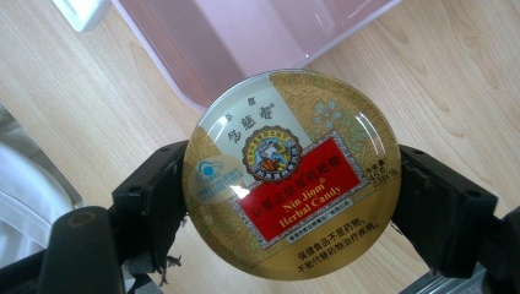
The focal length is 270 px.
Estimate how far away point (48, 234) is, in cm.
30.1
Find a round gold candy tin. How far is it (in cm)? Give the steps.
Pixel: (291, 174)
Edges: (190, 142), (393, 209)
Apparent size = sqrt((393 - 190)^2 + (209 - 142)^2) = 214 px
True size ≈ 6.5 cm
Depth = focal length * true size / apparent size = 270 * 6.5 / 214 = 8.2 cm
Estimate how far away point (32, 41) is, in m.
0.237
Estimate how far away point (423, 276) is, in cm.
29.8
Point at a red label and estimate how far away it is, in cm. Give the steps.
Pixel: (279, 205)
Edges: (252, 221), (346, 159)
Apparent size = sqrt((346 - 252)^2 + (221 - 159)^2) = 113 px
True size ≈ 3.4 cm
Depth = focal length * true size / apparent size = 270 * 3.4 / 113 = 8.1 cm
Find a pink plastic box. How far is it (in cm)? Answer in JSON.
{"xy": [215, 42], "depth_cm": 24.9}
